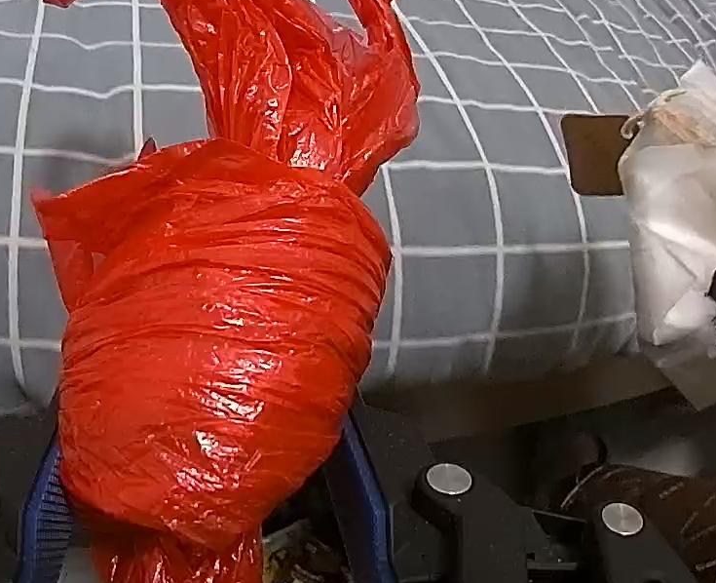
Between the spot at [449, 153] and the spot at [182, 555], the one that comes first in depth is the spot at [182, 555].
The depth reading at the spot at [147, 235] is 8.9 cm.
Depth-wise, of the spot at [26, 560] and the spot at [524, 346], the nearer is the spot at [26, 560].
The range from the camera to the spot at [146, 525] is 7.1 cm.
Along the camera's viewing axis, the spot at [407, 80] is 12.8 cm out.
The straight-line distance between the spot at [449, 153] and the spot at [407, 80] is 13.2 cm.
